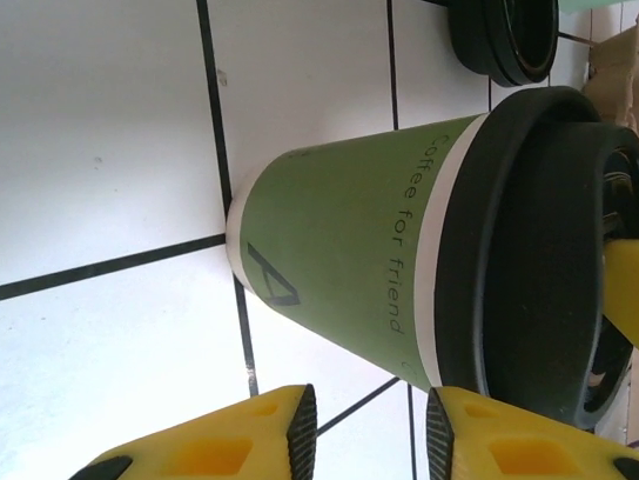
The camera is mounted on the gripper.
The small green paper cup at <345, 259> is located 0.037 meters from the end effector's fingertips.
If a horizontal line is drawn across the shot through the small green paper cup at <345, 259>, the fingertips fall below it.
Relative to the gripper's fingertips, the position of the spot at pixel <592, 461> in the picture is lower.
